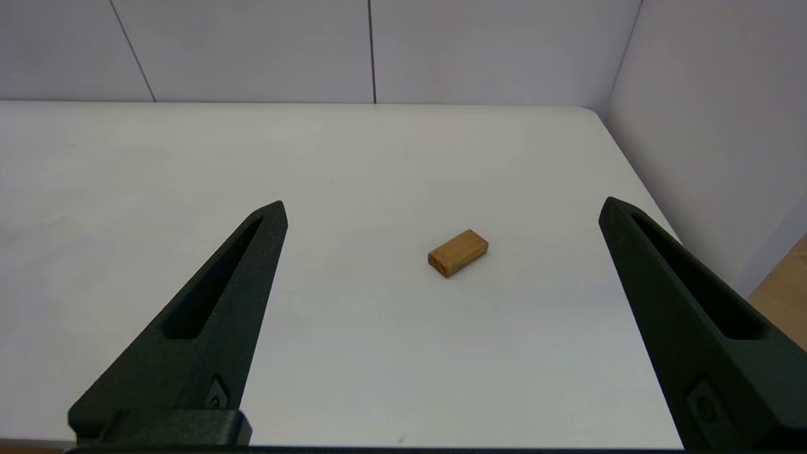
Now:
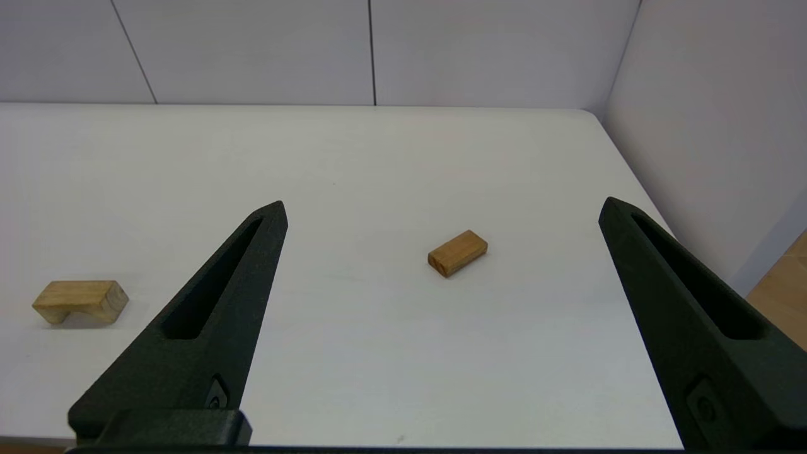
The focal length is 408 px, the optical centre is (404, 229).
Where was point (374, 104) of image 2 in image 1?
[374, 102]
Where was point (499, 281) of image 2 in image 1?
[499, 281]
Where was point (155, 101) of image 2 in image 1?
[154, 98]
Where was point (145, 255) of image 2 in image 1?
[144, 254]
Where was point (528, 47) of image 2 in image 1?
[529, 45]
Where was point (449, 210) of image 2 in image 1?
[450, 209]
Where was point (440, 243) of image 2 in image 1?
[440, 242]
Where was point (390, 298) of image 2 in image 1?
[390, 298]
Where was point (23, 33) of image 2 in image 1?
[21, 31]
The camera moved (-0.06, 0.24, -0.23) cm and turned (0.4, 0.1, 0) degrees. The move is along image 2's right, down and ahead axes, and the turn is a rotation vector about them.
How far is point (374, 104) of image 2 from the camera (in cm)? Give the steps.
Same point in image 1: (374, 102)
Lens distortion: small
With the camera's turn undone = (374, 102) rotated by (-0.4, -0.1, 0) degrees = (373, 105)
Disparity in x = 373 - 374 = -1 px, too small to triangulate
Estimated depth ≈ 74.2 cm
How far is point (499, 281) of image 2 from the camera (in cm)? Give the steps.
Same point in image 1: (499, 281)
Lens distortion: small
With the camera's turn undone = (499, 281) rotated by (-0.4, -0.1, 0) degrees = (498, 284)
Disparity in y = 284 - 281 = 3 px, too small to triangulate
Estimated depth ≈ 42.4 cm
